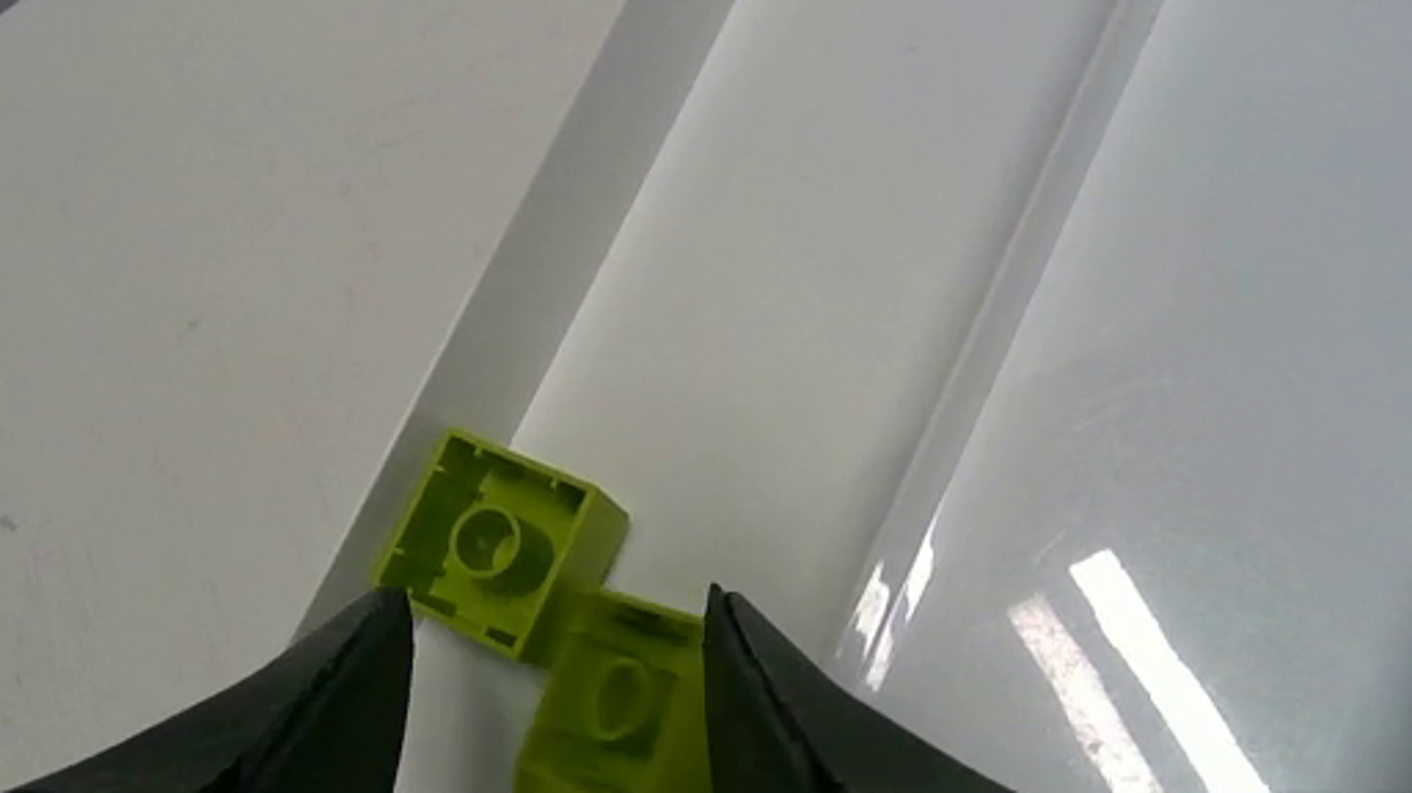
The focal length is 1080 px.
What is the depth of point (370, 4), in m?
0.262
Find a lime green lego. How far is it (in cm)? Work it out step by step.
Position in the image: (505, 538)
Edges: (461, 633), (544, 465)
Size in the image = sqrt((544 - 461)^2 + (633 - 465)^2) = 187 px
Actual size: about 3.2 cm
Depth = focal length * actual size / size in the image = 1080 * 3.2 / 187 = 18.5 cm
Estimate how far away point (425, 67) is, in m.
0.250
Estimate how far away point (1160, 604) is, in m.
0.168
